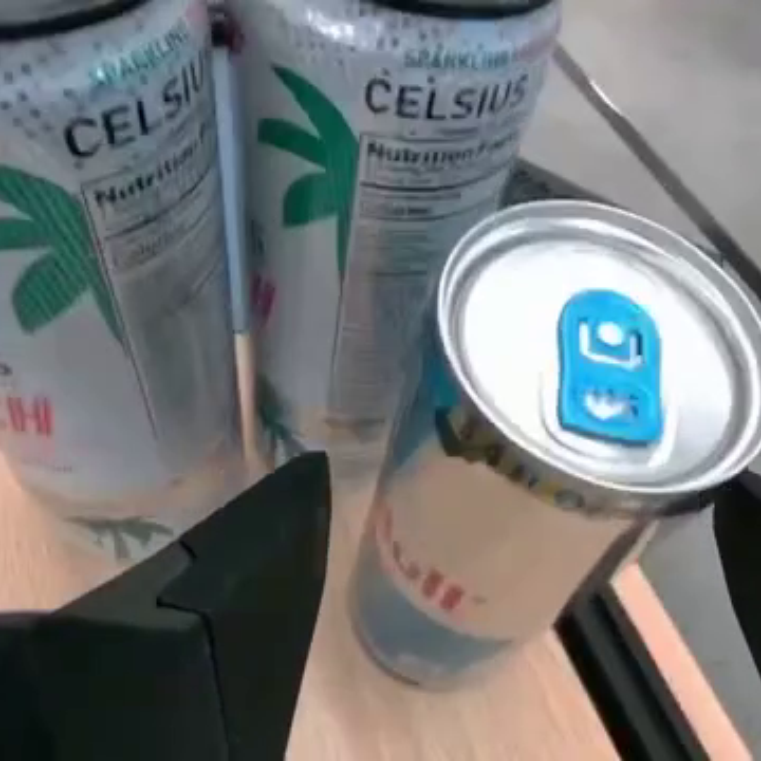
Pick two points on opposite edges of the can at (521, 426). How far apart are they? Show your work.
Real span ≈ 4.8 cm
Edges: (430, 306), (622, 560)
Apparent span = √((622 - 430)² + (560 - 306)²) = 318 px
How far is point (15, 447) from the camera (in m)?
0.135
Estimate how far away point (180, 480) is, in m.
0.160
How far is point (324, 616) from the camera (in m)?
0.193
